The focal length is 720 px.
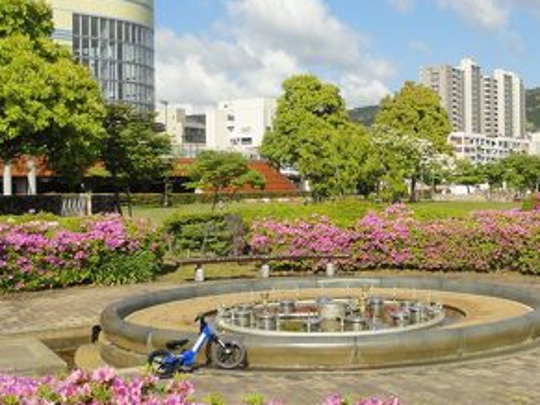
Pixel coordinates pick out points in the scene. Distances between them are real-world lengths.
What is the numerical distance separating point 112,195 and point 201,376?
4558 cm

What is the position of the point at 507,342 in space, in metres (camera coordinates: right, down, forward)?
(3.05, 1.80, 8.98)

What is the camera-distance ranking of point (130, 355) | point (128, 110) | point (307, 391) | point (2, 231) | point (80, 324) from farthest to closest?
point (128, 110) → point (2, 231) → point (80, 324) → point (130, 355) → point (307, 391)

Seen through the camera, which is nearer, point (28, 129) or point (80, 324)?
point (80, 324)

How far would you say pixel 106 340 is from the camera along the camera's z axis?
10.6m

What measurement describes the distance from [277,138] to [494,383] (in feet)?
190

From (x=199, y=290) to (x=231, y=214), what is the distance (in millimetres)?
5320

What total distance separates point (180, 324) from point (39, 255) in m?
6.09

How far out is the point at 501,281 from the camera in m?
15.7

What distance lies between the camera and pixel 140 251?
56.3 ft

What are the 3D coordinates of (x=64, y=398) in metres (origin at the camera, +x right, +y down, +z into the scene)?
(-1.18, 1.15, 4.44)

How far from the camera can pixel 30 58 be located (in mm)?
25923

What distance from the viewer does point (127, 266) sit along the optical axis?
1677cm

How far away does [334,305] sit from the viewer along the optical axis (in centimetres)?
1167

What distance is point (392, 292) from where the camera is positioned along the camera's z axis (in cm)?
1375

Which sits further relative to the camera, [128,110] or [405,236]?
[128,110]

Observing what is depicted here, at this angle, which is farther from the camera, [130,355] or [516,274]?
[516,274]

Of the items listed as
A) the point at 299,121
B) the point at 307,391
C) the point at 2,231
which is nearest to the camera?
the point at 307,391

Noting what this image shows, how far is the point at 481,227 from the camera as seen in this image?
16890mm

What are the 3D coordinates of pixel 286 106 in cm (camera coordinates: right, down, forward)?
(163, -855, 6524)

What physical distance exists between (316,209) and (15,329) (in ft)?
32.1

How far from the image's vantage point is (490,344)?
8789mm

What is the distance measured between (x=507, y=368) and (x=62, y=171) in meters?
27.0
